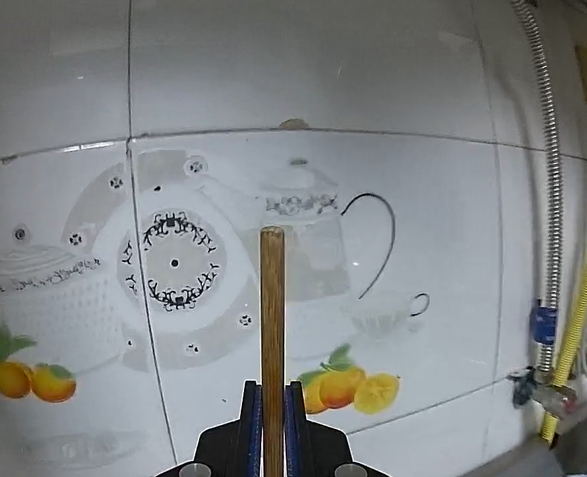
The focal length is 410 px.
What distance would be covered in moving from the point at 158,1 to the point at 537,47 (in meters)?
0.333

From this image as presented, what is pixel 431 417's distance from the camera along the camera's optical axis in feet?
1.166

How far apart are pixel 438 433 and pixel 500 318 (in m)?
0.135

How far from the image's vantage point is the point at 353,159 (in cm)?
31.1

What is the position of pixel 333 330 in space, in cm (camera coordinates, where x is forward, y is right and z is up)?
(31.1, 3.1, -7.1)

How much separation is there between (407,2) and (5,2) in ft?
1.111

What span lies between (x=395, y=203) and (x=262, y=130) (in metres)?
0.122

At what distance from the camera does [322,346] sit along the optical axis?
0.308 m

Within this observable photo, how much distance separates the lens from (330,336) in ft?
1.017

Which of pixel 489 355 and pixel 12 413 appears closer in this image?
pixel 12 413

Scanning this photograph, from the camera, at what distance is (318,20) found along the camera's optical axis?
0.296m

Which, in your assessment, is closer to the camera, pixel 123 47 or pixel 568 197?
pixel 123 47

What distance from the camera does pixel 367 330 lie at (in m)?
0.322

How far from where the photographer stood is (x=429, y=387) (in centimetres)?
35.0

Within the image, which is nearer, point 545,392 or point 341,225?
point 341,225

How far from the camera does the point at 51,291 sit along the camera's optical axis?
23.6cm

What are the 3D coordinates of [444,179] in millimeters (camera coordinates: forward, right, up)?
(343, 134, 55)

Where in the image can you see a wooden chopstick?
(272, 312)
